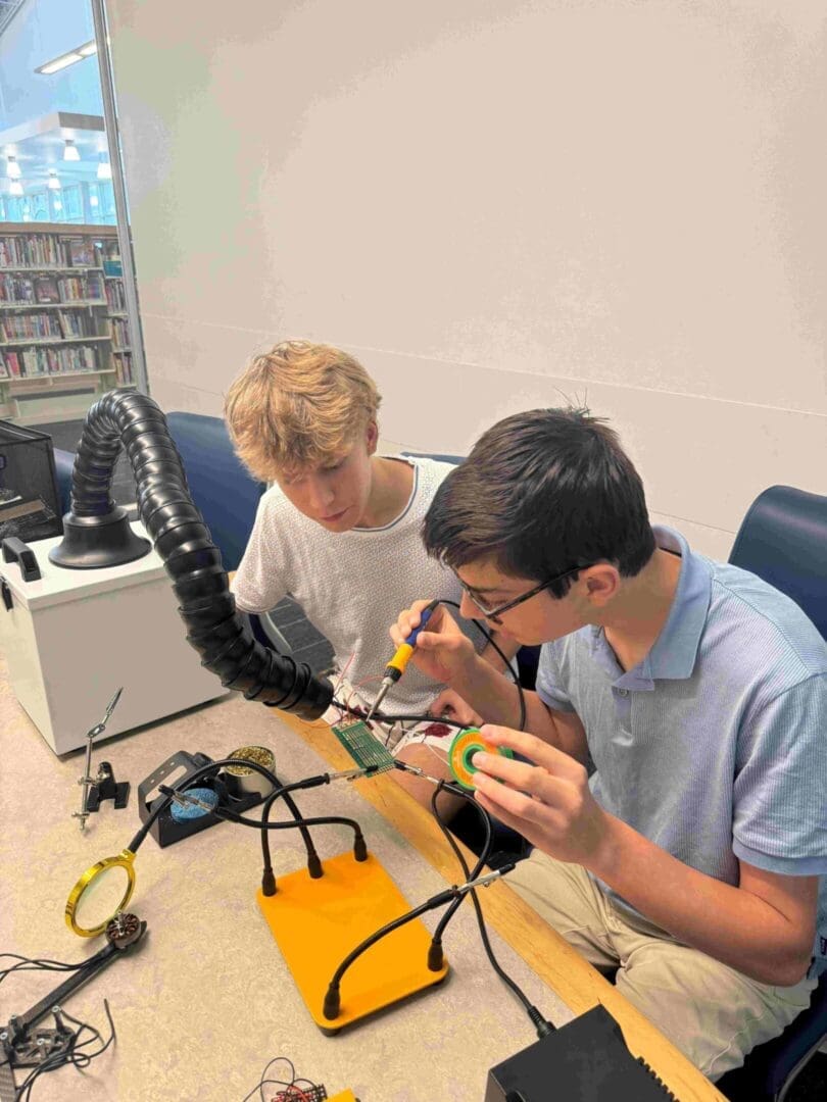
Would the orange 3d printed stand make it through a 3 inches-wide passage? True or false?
false
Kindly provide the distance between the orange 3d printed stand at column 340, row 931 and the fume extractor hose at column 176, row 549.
Straight line: 15.6 inches.
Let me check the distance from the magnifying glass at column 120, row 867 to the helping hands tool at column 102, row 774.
Close to 6.8 inches.
